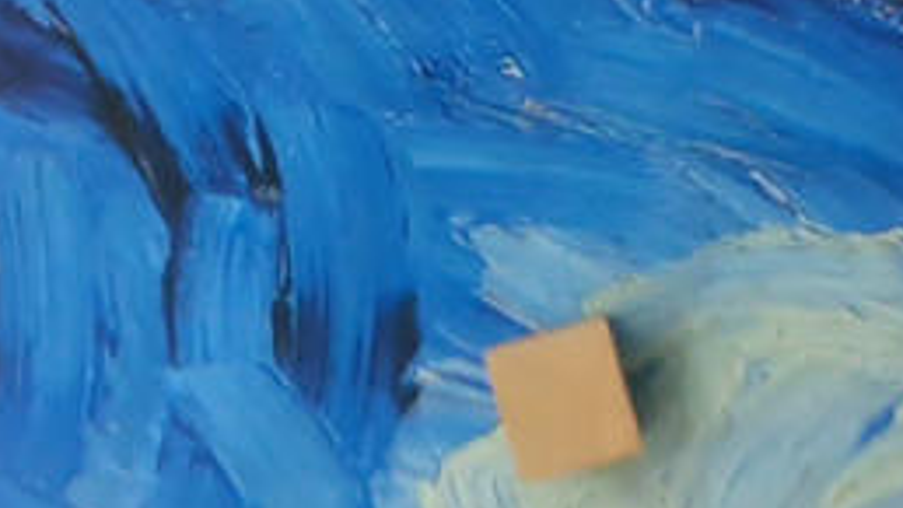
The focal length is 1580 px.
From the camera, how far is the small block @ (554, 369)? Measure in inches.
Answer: 14.1 inches
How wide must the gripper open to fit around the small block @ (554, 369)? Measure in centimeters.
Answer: 3.0 centimeters
